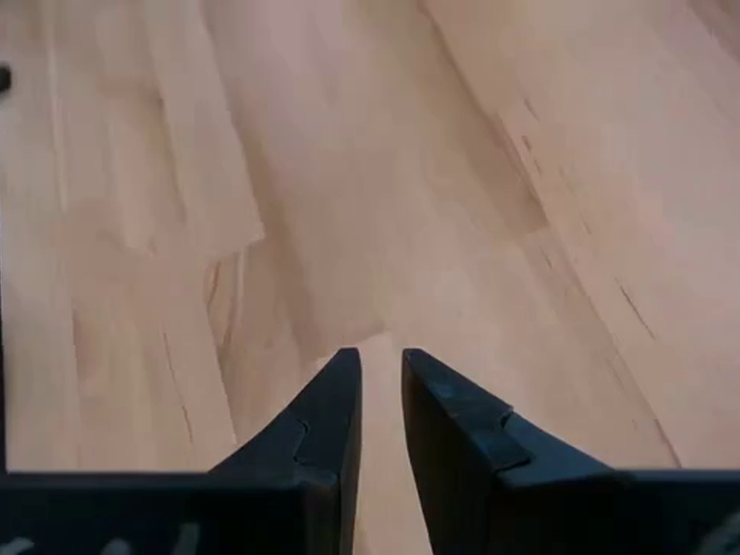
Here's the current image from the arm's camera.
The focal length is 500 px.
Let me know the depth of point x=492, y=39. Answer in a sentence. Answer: Point x=492, y=39 appears at a camera distance of 0.292 m.
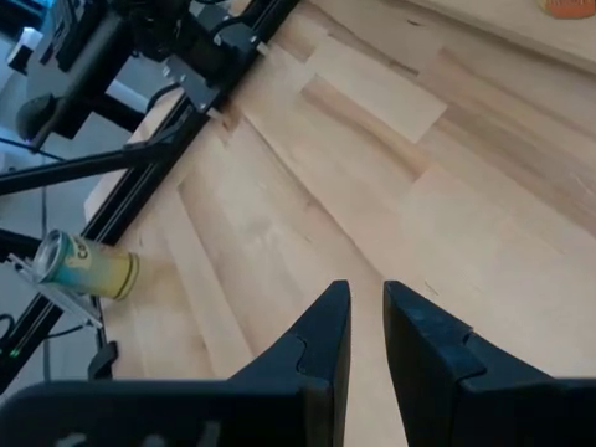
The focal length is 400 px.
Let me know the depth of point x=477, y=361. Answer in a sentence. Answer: Point x=477, y=361 appears at a camera distance of 0.061 m.
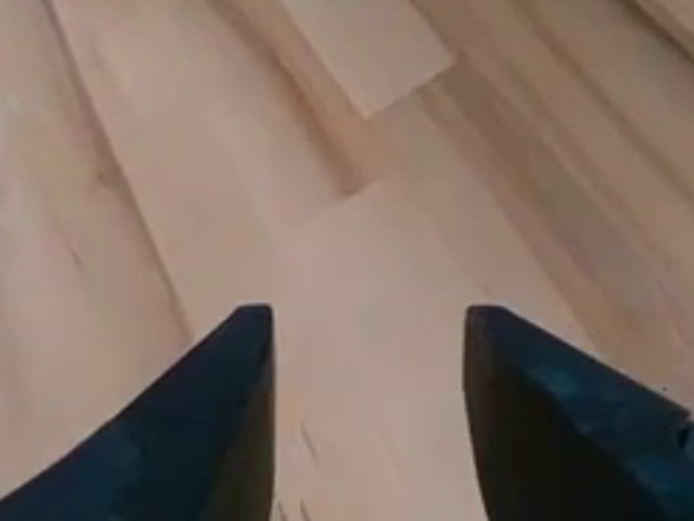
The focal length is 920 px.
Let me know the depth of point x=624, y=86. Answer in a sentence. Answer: Point x=624, y=86 appears at a camera distance of 0.319 m.
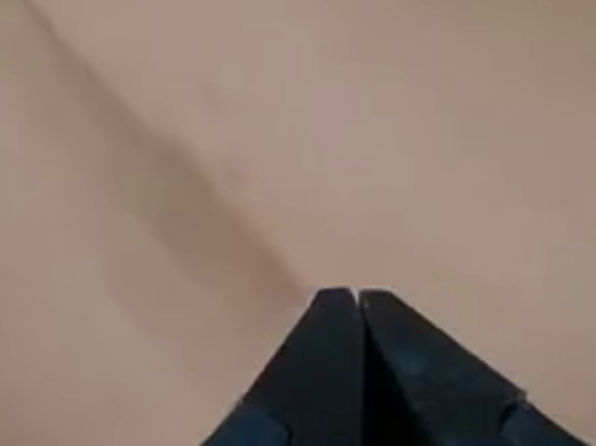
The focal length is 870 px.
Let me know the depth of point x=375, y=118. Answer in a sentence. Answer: Point x=375, y=118 appears at a camera distance of 0.244 m.
